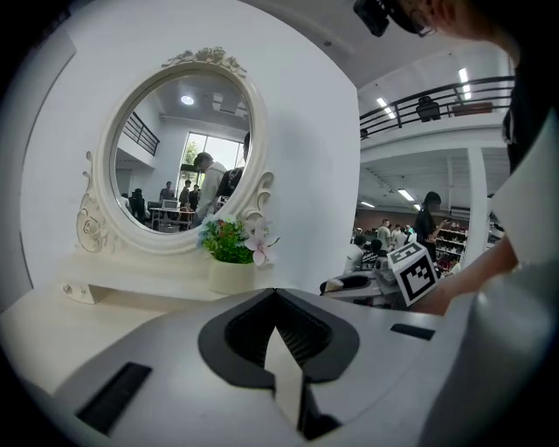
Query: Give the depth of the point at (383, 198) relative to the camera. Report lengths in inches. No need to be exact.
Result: 148 inches
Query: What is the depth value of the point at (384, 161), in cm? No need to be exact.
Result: 211 centimeters
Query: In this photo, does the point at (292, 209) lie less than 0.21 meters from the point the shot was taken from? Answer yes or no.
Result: no
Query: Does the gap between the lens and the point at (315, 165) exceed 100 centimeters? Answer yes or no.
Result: no
